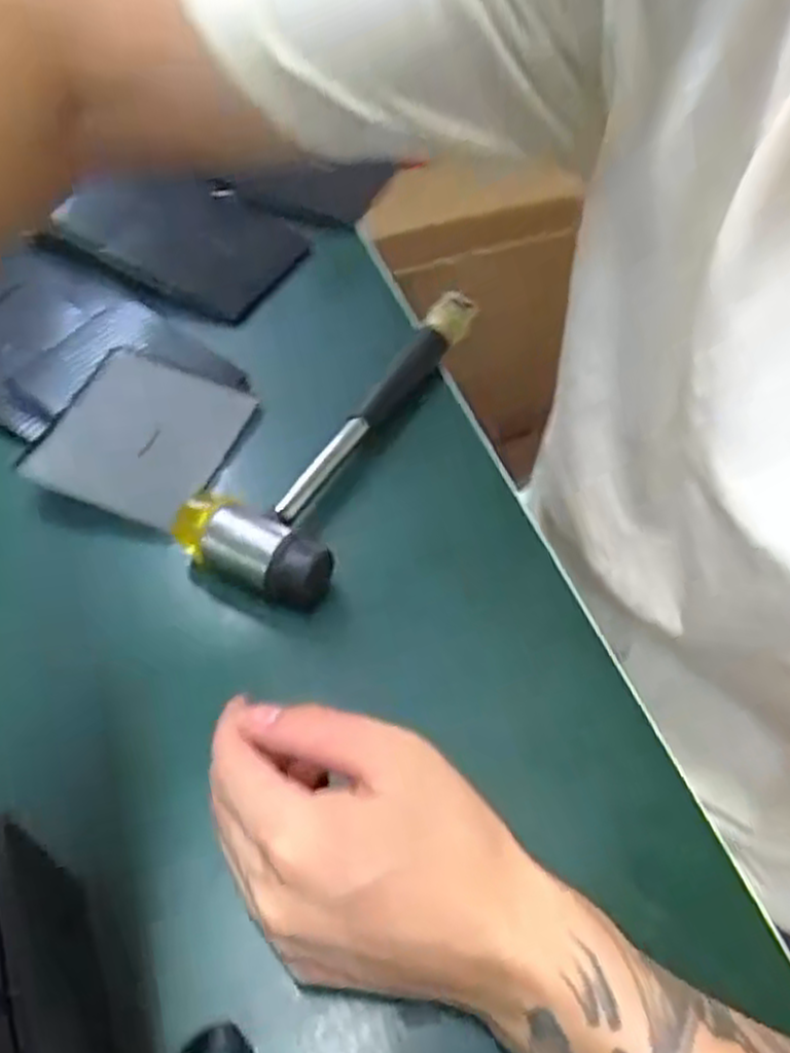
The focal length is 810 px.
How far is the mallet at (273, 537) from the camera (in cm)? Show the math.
Opposite edges: (450, 292), (280, 606)
True size ≈ 20.8 cm
Apparent size = √((450 − 280)² + (606 − 292)²) = 357 px
Distance = focal length × true size / apparent size = 810 × 20.8 / 357 = 47.2 cm
